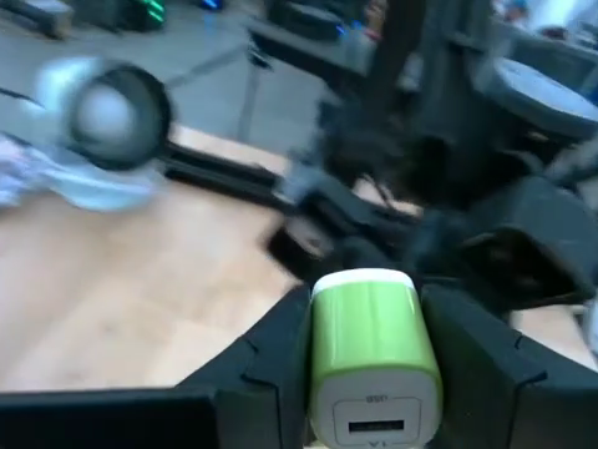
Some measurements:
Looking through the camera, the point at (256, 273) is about 460 mm away.
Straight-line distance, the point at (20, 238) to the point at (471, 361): 475 mm.
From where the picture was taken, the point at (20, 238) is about 428 mm away.
